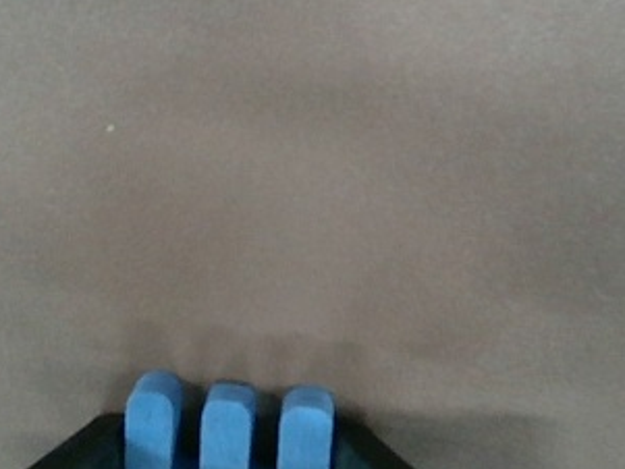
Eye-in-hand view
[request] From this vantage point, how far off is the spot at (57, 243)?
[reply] 137 millimetres
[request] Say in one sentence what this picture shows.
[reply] Three blue, rounded gripper fingertips on a dark mount poke in at the bottom edge, in front of a plain brownish-grey surface.
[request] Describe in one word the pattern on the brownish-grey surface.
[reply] Plain
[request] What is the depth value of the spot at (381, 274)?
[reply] 136 millimetres
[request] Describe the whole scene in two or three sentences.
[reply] A mostly bare, brownish-grey surface fills the view, with soft shadows and a tiny pale speck towards the upper left. At the bottom edge, three blue fingertips of the gripper stick up from a dark base. Nothing is being held in view.
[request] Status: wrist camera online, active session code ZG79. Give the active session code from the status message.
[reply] ZG79
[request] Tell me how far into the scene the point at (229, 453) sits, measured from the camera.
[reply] 139 millimetres
